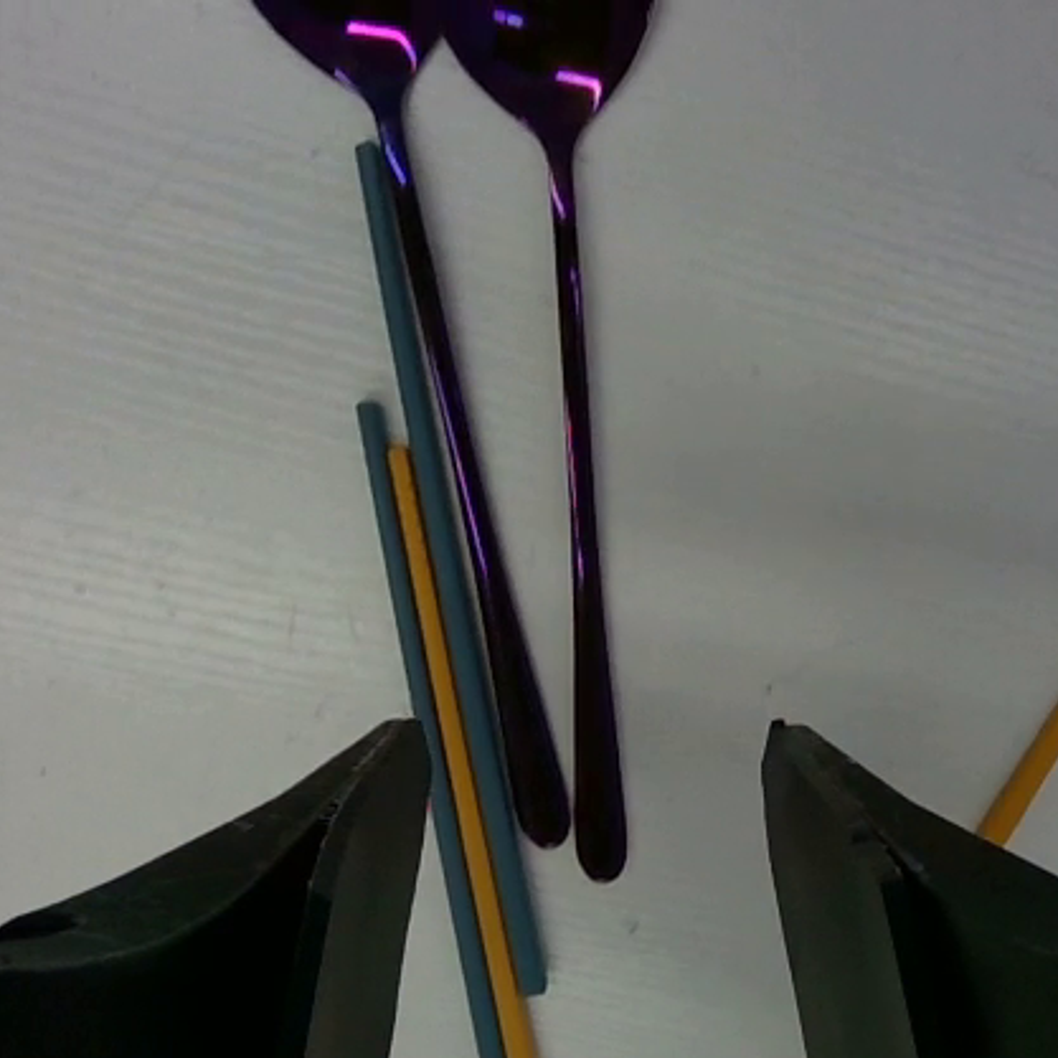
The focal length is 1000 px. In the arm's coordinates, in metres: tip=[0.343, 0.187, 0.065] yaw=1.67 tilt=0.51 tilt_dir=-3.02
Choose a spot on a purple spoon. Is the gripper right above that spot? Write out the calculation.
Purple spoon: pixel (551, 62)
Where the gripper would land: (597, 609)
Gap right in the image ≈ -0.007 m
Gap up in the image ≈ 0.100 m
Image right, in the arm's axes = (cos(yaw), sin(yaw)) = (cos(1.67), sin(1.67)) = (-0.099, 0.995)
Image up, in the arm's axes = (-sin(yaw), cos(yaw)) = (-0.995, -0.099)
Move = gap right · image right + gap up · image up = -0.007 · (-0.099, 0.995) + 0.100 · (-0.995, -0.099) = (-0.099, -0.017) m
New position = tip + move = (0.343, 0.187) + (-0.099, -0.017) = (0.244, 0.170) m
Distance to move = √((-0.099)² + (-0.017)²) = 0.100 m
Lined up (within 0.02 m)? 0.100 ≥ 0.02, so no
